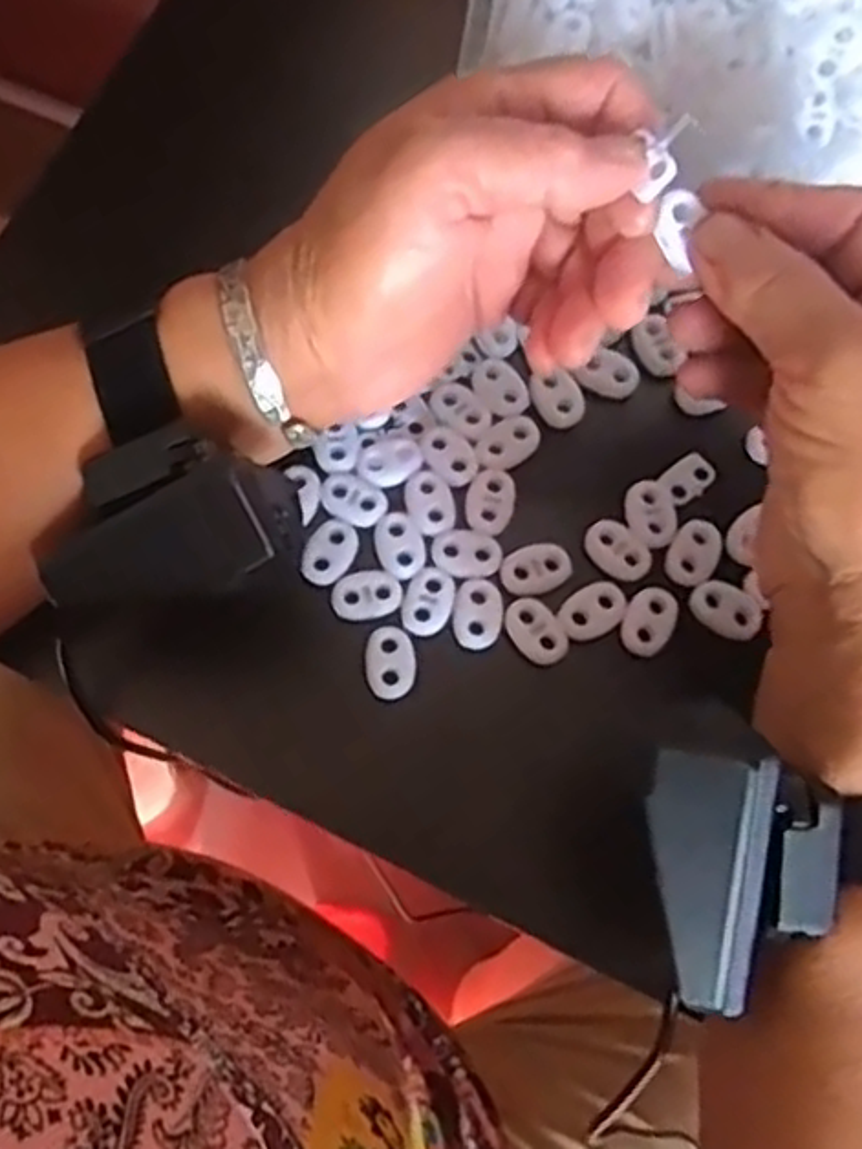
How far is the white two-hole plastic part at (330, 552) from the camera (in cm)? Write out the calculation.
Edges: (348, 524), (309, 582)
Actual size ≈ 2.3 cm
Size in the image = √((348 - 309)² + (582 - 524)²) = 70 px
Focal length ≈ 1040 px
Depth = focal length × actual size / size in the image = 1040 × 2.3 / 70 = 34.2 cm
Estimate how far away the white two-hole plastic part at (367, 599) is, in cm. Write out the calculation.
Edges: (330, 596), (402, 596)
Actual size ≈ 2.3 cm
Size in the image = 402 - 330 = 72 px
Depth = focal length × actual size / size in the image = 1040 × 2.3 / 72 = 33.2 cm
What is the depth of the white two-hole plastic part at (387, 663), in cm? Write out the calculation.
Edges: (390, 625), (390, 701)
Actual size ≈ 2.4 cm
Size in the image = 701 - 625 = 76 px
Depth = focal length × actual size / size in the image = 1040 × 2.4 / 76 = 32.8 cm
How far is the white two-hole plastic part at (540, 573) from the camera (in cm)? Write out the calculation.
Edges: (499, 570), (572, 570)
Actual size ≈ 2.4 cm
Size in the image = 572 - 499 = 73 px
Depth = focal length × actual size / size in the image = 1040 × 2.4 / 73 = 34.2 cm
